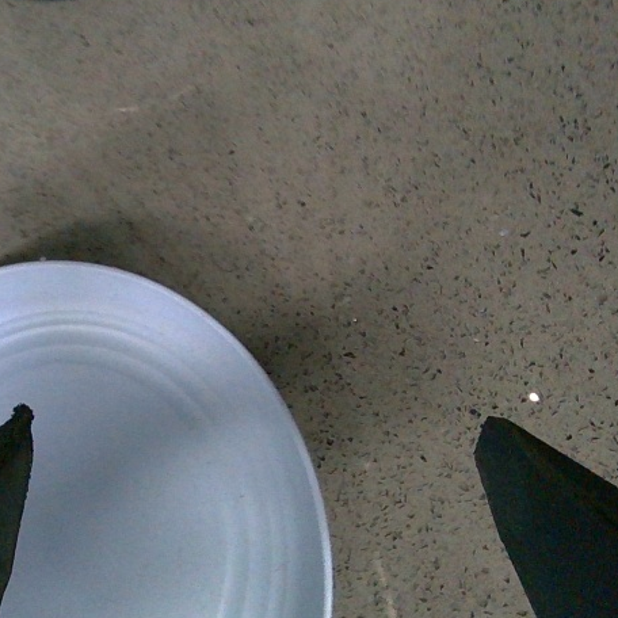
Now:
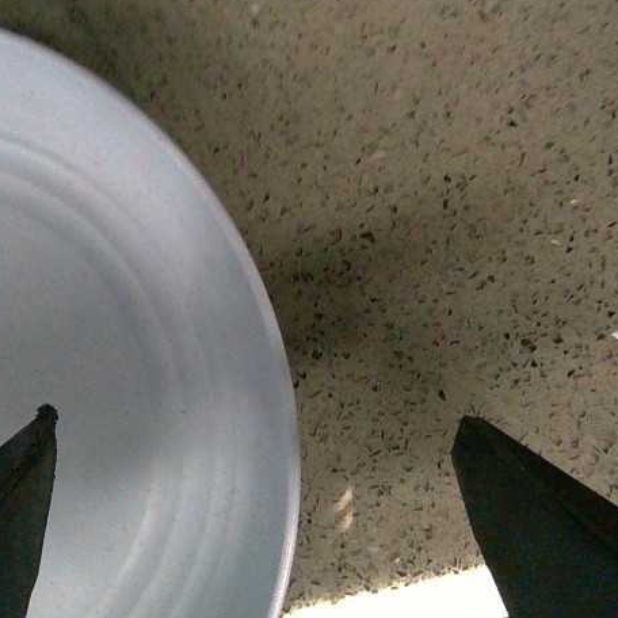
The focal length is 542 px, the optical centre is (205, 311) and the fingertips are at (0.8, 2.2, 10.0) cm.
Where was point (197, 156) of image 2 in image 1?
[226, 318]
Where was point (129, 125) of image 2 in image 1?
[167, 300]
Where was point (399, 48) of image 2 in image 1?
[346, 230]
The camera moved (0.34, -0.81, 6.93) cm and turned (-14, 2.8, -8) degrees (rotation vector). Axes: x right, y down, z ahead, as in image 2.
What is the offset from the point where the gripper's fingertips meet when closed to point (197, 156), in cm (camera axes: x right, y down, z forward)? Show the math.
In image 1: (226, 318)
Lens distortion: small
Corrected for the turn = (226, 318) rotated by (14, -2.8, 8) degrees = (208, 185)
Parallax in y = 185 - 156 = 29 px
Pixels from centre = 185 - 311 = -126 px
Depth = (focal length × move down - pixels from centre × move ahead) / parallax = (542 × (-0.81) - (-126) × 6.93) / 29 = (-439.02 - (-873.18)) / 29 = 434.16 / 29 = 15.0 cm
Right of the camera = (x - centre x) × depth / focal length = (197 - 205) × 15.0 / 542 = -0.2 cm
Down from the camera = (y - centre y) × depth / focal length = (156 - 311) × 15.0 / 542 = -4.3 cm
Offset = (right, down, depth) - fingertips = (-0.2, -4.3, 15.0) - (0.8, 2.2, 10.0) = (-1.0, -6.5, 5.0) cm
Between the fingers? no
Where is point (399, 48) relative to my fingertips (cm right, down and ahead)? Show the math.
In image 1: (346, 230)
Lens distortion: small
Corrected for the turn = (346, 230) rotated by (14, -2.8, 8) degrees = (346, 109)
Parallax in y = 109 - 48 = 61 px
Pixels from centre = 109 - 311 = -202 px
Depth = (focal length × move down - pixels from centre × move ahead) / parallax = (542 × (-0.81) - (-202) × 6.93) / 61 = (-439.02 - (-1399.86)) / 61 = 960.84 / 61 = 15.8 cm
Right of the camera = (x - centre x) × depth / focal length = (399 - 205) × 15.8 / 542 = 5.7 cm
Down from the camera = (y - centre y) × depth / focal length = (48 - 311) × 15.8 / 542 = -7.7 cm
Offset = (right, down, depth) - fingertips = (5.7, -7.7, 15.8) - (0.8, 2.2, 10.0) = (4.9, -9.9, 5.8) cm
Between the fingers? no
